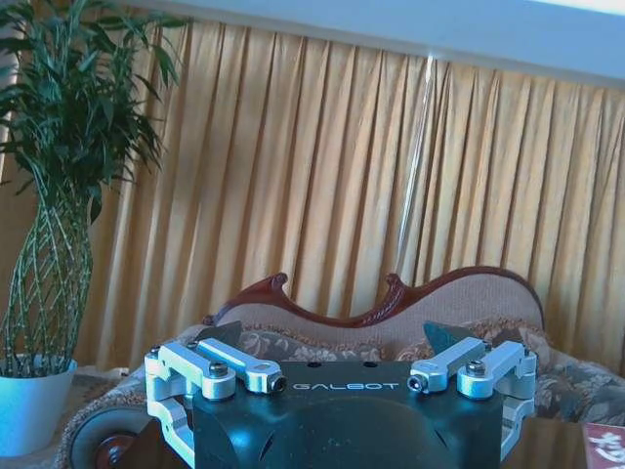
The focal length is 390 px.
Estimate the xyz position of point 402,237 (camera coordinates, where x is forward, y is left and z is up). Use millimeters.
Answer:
(2467, -569, 10)

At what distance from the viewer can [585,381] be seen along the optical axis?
151.5cm

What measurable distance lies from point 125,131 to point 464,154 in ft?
6.585

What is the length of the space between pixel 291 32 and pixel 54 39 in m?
1.333

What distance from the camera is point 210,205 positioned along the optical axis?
2.441 meters

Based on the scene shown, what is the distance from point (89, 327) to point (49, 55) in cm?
156.5

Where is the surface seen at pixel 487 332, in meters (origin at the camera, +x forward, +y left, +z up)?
(1.677, -0.761, -0.408)

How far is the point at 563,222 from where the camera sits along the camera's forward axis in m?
2.564

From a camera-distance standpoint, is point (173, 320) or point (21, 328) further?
point (173, 320)

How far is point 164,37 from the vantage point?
2406mm

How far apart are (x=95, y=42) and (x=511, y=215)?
8.431ft

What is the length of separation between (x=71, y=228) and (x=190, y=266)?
0.816 m

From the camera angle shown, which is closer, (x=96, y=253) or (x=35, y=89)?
(x=35, y=89)

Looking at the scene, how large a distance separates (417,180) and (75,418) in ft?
7.025

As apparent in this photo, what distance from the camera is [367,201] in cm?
246.2

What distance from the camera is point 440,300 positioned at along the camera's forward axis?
6.273ft

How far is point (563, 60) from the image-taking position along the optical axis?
7.086ft

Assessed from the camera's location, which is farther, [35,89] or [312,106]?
[312,106]

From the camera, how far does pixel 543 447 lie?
0.619 meters

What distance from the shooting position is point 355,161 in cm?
245.7

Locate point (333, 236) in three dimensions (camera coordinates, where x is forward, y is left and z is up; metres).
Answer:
(2.462, -0.125, 0.016)
